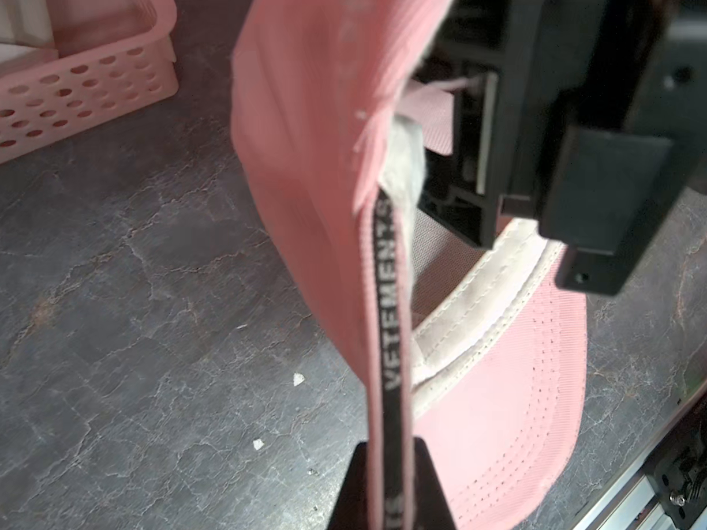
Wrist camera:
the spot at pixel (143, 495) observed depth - 0.280 m
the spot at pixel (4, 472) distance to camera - 0.266 m
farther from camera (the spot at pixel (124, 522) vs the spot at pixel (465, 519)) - the spot at pixel (124, 522)
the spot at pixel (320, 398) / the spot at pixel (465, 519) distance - 0.160 m
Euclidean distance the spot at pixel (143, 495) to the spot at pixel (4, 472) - 0.079 m
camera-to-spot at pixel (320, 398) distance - 0.307 m
